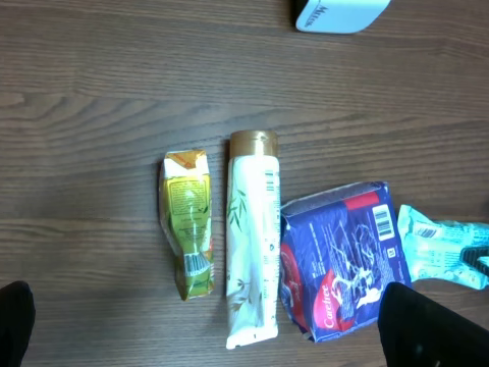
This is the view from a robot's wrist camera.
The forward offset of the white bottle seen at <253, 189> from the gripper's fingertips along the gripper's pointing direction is 0.203 meters.
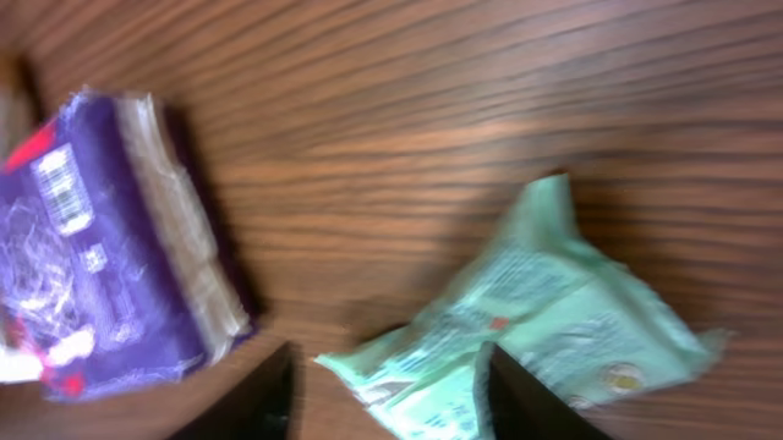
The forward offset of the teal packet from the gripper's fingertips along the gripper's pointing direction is 0.035 meters.
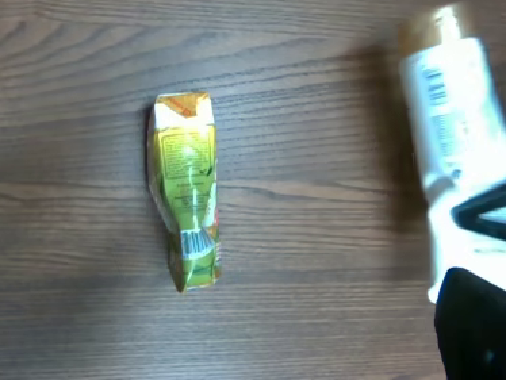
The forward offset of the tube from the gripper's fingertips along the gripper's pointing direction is 0.193 meters.
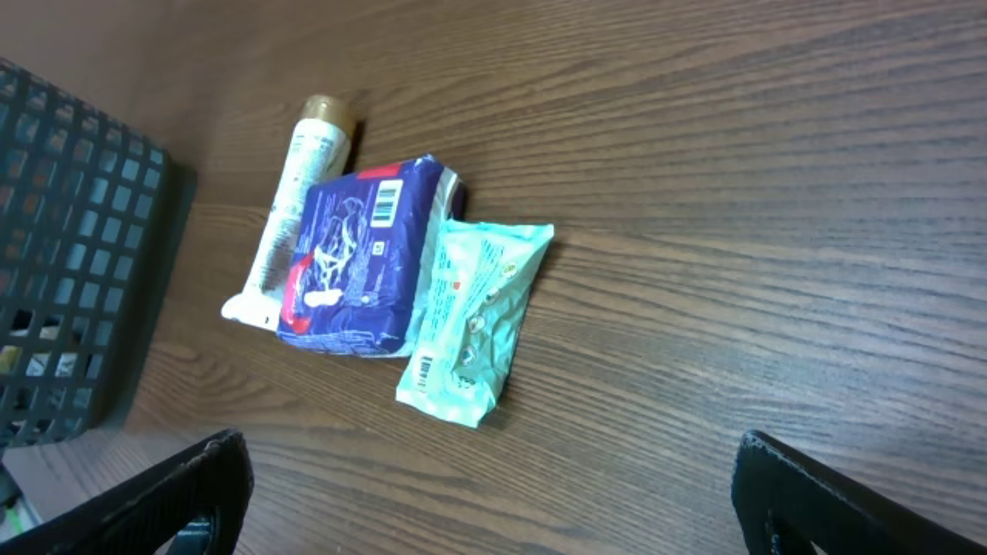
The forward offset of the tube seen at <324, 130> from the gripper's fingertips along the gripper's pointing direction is 0.343 meters.
